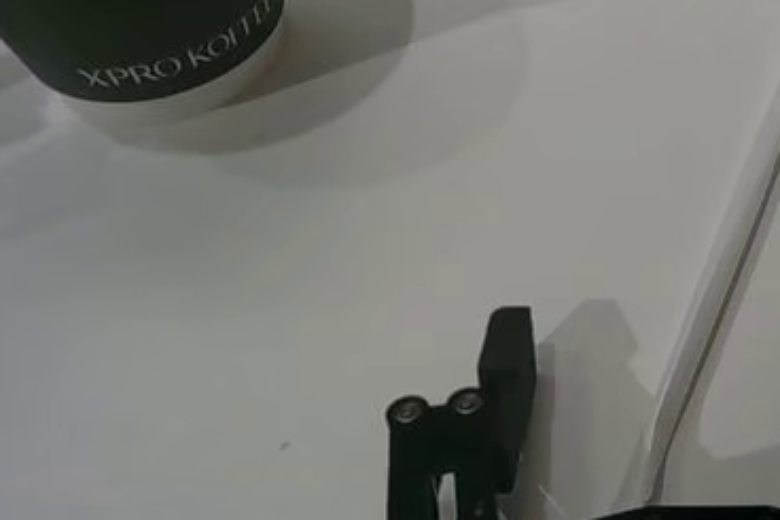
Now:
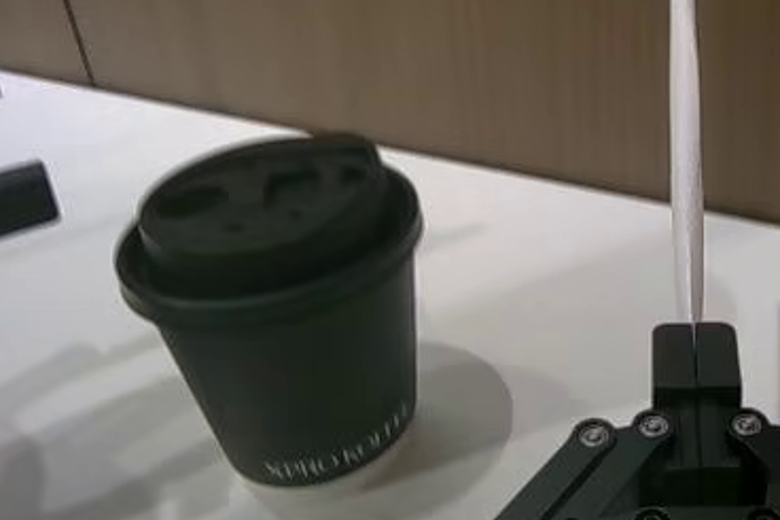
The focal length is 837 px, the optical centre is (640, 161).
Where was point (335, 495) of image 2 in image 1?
[189, 111]
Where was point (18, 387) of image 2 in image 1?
out of view
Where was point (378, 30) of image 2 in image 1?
out of view
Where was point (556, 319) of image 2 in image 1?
out of view
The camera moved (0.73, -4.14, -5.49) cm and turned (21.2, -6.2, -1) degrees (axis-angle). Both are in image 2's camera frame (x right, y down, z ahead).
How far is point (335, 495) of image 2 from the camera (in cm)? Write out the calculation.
In image 1: (189, 111)
Lens distortion: small
Without the rotation = (189, 111) rotated by (-21.2, 6.2, 1) degrees = (282, 417)
Disparity in y = 417 - 495 = -78 px
Pixels from centre = 417 - 161 = 256 px
Depth = (focal length × move down - pixels from centre × move ahead) / disparity = (837 × (-4.14) - 256 × (-5.49)) / (-78) = (-3465.18 - (-1405.44)) / (-78) = -2059.74 / (-78) = 26.4 cm
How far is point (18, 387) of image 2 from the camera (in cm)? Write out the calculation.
In image 1: out of view, so can't triangulate
Estimated depth ≈ 29.2 cm
